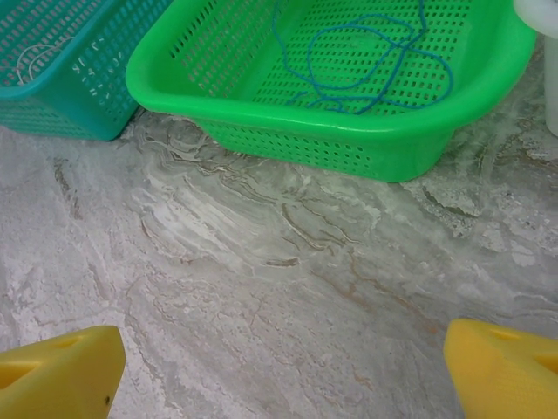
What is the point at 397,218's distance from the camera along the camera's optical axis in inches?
9.23

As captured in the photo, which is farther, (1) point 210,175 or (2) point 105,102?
(2) point 105,102

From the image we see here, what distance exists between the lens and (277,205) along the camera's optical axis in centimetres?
27.1

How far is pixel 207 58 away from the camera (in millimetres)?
309

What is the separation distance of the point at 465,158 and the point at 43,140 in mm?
481

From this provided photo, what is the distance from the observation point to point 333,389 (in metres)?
0.19

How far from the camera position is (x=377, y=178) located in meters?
0.24

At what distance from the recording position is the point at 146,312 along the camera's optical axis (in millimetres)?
258

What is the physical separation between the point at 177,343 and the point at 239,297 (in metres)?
0.05

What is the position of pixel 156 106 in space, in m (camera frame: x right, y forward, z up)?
(-0.082, 0.224, 0.068)

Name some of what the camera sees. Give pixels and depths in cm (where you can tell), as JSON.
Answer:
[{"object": "bare marble table", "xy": [288, 261], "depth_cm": 24.4}, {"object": "teal basket", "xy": [78, 96], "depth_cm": 31.8}, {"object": "pale cable", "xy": [34, 46]}]

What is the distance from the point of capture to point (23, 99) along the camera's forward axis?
29.6 cm

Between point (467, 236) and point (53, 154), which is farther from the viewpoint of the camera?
point (53, 154)

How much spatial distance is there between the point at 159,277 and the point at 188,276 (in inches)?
1.05

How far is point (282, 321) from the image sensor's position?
22.3 centimetres

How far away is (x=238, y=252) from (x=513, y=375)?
0.21 meters

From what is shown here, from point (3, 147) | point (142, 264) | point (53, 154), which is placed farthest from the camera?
point (3, 147)

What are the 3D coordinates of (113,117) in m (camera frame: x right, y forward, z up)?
(-0.181, 0.367, 0.100)
